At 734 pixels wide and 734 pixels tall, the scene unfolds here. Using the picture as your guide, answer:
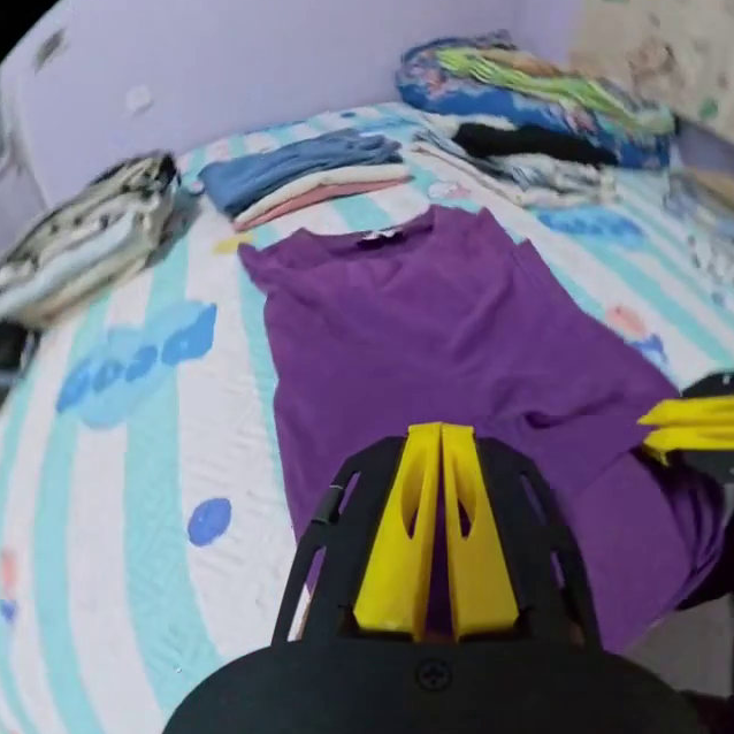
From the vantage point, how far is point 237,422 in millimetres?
307

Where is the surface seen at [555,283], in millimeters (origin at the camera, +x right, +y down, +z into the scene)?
(232, -116, 361)

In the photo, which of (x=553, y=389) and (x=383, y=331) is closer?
(x=553, y=389)

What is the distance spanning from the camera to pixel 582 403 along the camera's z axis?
0.785ft

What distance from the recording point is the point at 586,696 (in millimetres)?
25

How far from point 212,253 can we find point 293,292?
256 mm

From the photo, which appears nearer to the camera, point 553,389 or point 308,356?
point 553,389

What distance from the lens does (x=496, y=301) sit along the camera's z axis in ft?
1.139

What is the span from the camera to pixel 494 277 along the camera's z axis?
0.380m

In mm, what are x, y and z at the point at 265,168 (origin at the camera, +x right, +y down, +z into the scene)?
(-227, -411, 611)

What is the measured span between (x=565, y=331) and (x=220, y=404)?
373 mm

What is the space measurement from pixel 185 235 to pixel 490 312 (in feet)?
2.101

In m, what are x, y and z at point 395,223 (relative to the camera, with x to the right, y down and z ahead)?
(0.039, -0.246, 0.536)

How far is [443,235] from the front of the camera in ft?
1.492

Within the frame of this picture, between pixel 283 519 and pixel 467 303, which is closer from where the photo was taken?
pixel 283 519

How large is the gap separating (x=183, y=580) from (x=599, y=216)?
0.900 metres

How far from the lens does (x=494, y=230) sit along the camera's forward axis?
1.495ft

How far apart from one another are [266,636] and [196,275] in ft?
1.711

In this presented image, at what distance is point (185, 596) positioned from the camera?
0.662 ft

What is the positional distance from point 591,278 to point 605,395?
0.837 feet

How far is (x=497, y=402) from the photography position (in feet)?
0.855
